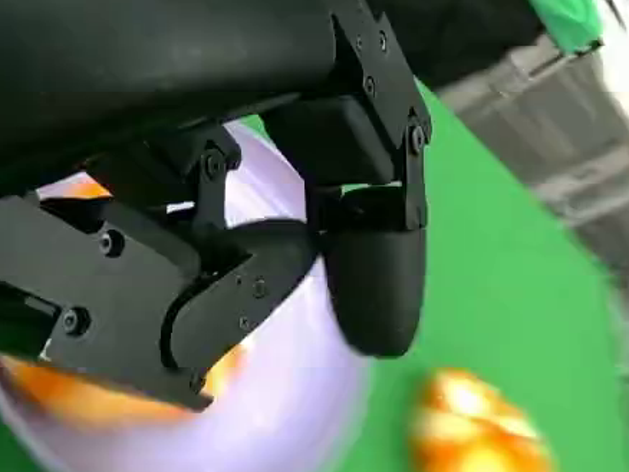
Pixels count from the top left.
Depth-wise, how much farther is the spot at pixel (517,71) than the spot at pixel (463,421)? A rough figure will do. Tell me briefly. Looks like 663mm.
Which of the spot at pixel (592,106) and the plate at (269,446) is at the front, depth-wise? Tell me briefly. the plate at (269,446)
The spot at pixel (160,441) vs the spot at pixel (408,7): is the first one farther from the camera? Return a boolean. False
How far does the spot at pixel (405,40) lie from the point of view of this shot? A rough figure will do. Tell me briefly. 996mm from the camera.
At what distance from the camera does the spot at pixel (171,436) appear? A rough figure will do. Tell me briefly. It's about 250mm away.
